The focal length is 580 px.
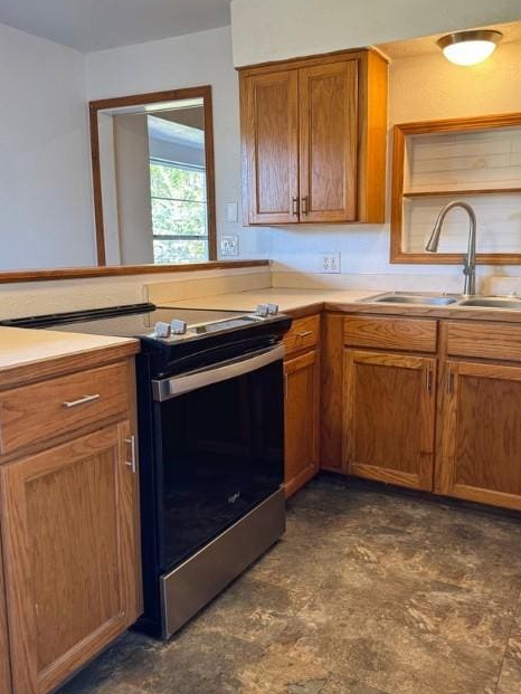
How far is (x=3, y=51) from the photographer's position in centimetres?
315

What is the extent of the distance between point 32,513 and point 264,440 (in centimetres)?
91

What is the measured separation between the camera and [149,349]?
151cm

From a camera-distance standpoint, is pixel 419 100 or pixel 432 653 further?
pixel 419 100

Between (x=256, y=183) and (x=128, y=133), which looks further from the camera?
(x=128, y=133)

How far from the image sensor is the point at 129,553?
1.55m

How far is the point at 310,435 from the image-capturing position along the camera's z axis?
2.58m

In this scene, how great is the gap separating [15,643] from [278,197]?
7.21ft

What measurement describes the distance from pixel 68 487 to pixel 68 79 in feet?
9.88

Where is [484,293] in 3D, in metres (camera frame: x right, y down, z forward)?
(1.06, -0.26, 2.71)

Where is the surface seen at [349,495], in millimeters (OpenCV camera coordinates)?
(400, 667, 2604)

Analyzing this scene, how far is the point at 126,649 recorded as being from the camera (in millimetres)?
1624

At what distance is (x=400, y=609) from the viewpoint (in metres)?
1.78

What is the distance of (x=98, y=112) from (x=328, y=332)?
2.21m

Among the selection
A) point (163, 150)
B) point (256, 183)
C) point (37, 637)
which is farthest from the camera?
point (163, 150)

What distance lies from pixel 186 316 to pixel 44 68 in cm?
232

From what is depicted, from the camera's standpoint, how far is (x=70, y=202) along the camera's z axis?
3.60 metres

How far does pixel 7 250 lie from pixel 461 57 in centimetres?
255

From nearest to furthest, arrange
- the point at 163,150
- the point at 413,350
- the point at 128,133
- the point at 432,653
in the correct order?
the point at 432,653
the point at 413,350
the point at 128,133
the point at 163,150

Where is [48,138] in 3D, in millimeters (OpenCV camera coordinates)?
(-1269, -1255, 3437)

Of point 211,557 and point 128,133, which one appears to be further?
point 128,133

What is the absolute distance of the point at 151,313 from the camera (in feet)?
6.73

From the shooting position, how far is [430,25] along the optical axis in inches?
93.0
